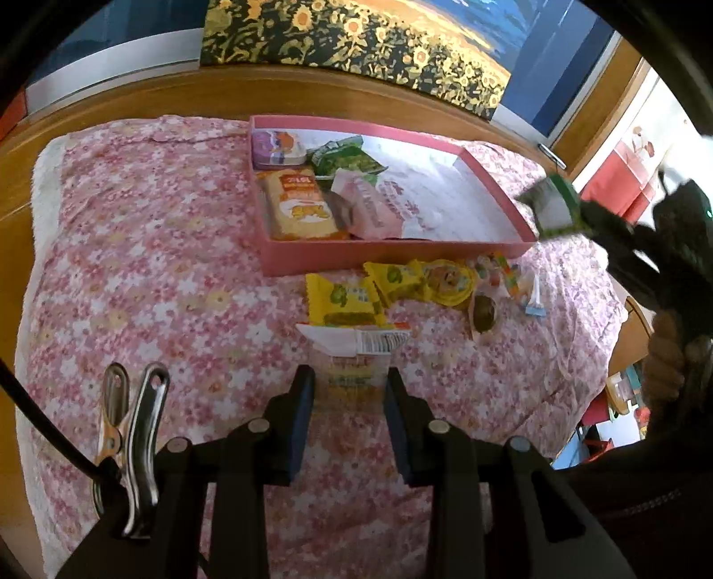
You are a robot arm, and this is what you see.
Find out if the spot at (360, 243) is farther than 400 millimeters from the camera no
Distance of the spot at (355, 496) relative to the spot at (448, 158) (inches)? 15.2 inches
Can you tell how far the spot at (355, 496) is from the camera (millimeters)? 110 millimeters
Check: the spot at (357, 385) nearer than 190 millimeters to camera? yes
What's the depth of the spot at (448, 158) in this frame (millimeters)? 317 millimeters
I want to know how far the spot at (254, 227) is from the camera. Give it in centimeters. 17.5 centimeters
